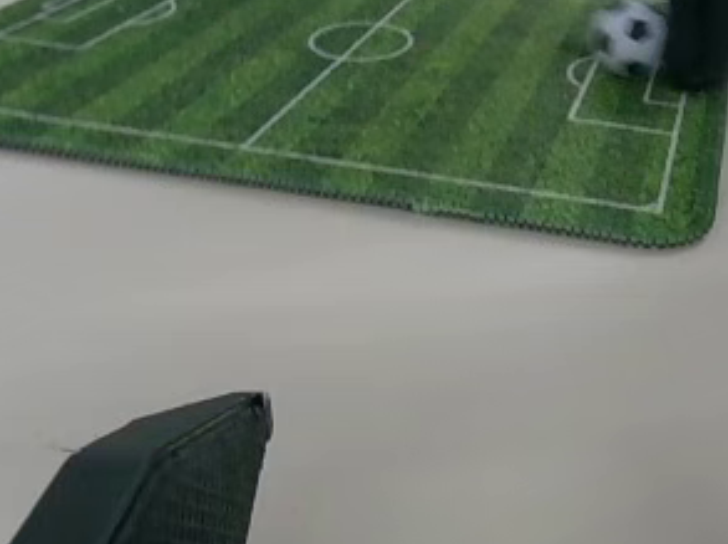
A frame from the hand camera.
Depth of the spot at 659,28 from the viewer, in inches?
Its depth is about 11.7 in.
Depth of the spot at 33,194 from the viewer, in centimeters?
The spot at 33,194 sits about 24.0 cm away.
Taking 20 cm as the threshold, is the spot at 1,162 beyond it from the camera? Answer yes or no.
Yes.
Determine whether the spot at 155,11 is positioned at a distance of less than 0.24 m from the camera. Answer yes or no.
No.
